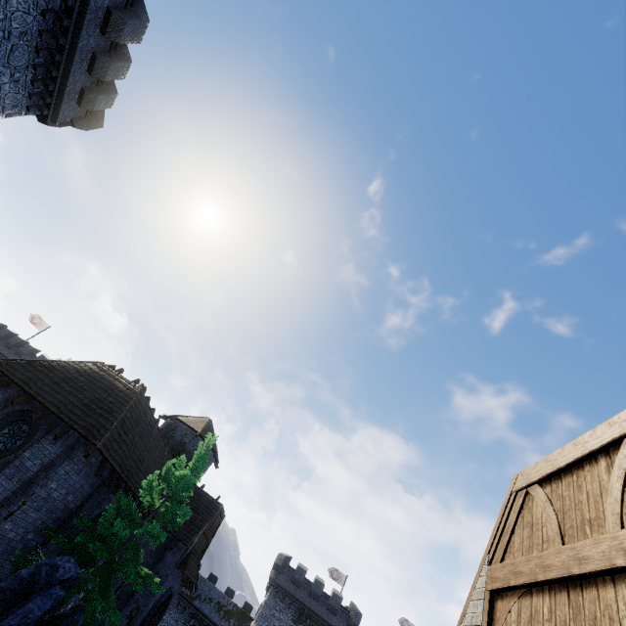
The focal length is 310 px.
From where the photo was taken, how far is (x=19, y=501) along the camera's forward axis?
10.9 metres

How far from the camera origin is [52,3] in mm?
12461

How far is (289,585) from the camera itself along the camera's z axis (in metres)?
38.5

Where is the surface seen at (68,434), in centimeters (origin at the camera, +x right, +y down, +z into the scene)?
(-972, 485, 1247)

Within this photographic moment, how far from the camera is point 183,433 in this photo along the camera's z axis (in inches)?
993

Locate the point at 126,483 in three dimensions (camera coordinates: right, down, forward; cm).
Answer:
(-892, 817, 1498)

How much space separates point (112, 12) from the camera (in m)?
13.4

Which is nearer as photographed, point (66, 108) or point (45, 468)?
point (45, 468)

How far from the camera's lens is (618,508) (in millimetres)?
3998

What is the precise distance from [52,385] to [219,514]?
53.4ft

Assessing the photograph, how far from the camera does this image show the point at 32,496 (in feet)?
36.4

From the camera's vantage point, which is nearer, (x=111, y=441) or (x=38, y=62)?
(x=111, y=441)

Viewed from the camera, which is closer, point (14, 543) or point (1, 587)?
point (1, 587)

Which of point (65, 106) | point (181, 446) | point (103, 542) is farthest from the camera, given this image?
point (181, 446)

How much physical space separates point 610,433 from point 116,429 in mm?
16125

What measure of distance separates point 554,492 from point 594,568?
1.54m

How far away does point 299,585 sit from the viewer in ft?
126

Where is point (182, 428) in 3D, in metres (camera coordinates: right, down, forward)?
(-10.62, 9.43, 25.45)

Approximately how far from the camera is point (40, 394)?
13273mm

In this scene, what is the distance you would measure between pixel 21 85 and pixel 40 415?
51.3 feet

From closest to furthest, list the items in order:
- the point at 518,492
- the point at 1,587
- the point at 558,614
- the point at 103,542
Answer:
the point at 558,614 → the point at 518,492 → the point at 1,587 → the point at 103,542

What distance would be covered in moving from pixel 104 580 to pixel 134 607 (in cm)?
913

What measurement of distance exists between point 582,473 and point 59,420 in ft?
56.0
